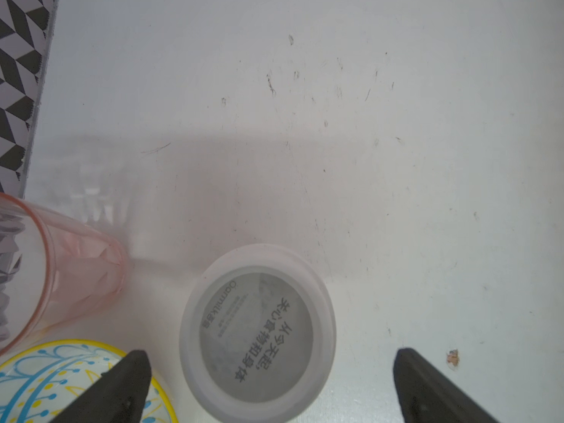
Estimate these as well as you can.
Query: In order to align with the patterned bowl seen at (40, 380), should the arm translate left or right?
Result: With respect to the fingers, the patterned bowl seen at (40, 380) is located on the left.
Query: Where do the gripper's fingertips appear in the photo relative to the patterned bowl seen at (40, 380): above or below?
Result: The gripper's fingertips appear above the patterned bowl seen at (40, 380) in the photo.
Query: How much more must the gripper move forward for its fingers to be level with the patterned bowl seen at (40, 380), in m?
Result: Counting only the direction the gripper points, the patterned bowl seen at (40, 380) is ahead of the jaw tips by 0.029 m.
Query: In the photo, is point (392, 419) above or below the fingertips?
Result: In the photo, point (392, 419) is below the fingertips.
